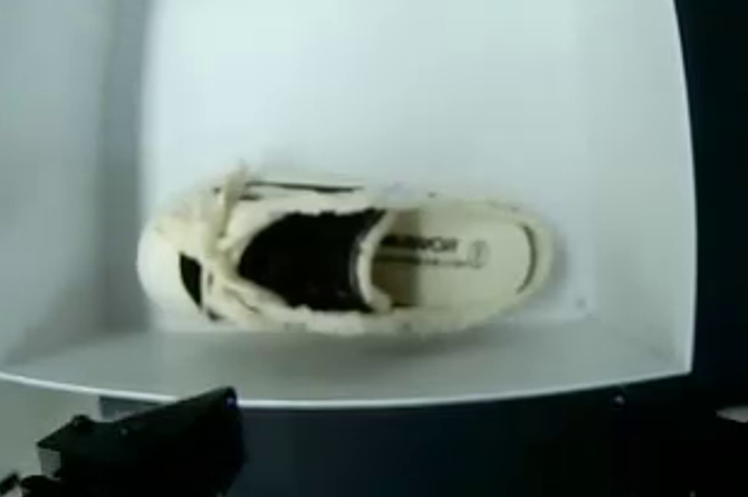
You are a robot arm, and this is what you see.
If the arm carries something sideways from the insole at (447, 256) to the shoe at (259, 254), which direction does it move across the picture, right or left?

Left.

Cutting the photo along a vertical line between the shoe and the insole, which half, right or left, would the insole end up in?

Right.

